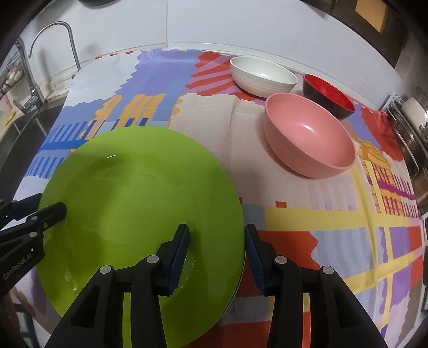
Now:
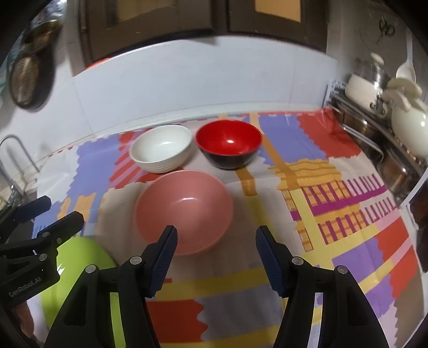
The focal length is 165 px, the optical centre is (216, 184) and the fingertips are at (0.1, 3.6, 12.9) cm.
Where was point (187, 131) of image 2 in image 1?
[288, 72]
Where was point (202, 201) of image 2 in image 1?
[318, 134]
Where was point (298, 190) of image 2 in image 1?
[369, 162]
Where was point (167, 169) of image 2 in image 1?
[264, 94]
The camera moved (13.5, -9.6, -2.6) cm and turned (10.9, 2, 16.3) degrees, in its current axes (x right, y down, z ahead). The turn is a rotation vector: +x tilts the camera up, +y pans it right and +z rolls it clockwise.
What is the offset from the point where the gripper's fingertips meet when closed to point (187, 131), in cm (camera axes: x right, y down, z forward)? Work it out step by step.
Same point in image 1: (288, 72)
Lens distortion: too large to triangulate
Estimated depth ≈ 32.6 cm
Right of the camera ≈ -6.0 cm
Down from the camera ≈ -10.8 cm
From the fingertips = (right, down, depth) - fingertips = (-6.0, -10.8, 32.6) - (0.1, 3.6, 12.9) = (-6.1, -14.4, 19.7) cm
Between the fingers? no
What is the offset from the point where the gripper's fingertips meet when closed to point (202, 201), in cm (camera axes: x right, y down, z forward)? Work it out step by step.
Same point in image 1: (318, 134)
Lens distortion: too large to triangulate
Estimated depth ≈ 24.3 cm
Right of the camera ≈ -2.1 cm
Down from the camera ≈ 2.7 cm
From the fingertips = (right, down, depth) - fingertips = (-2.1, 2.7, 24.3) - (0.1, 3.6, 12.9) = (-2.2, -0.9, 11.4) cm
Between the fingers? no
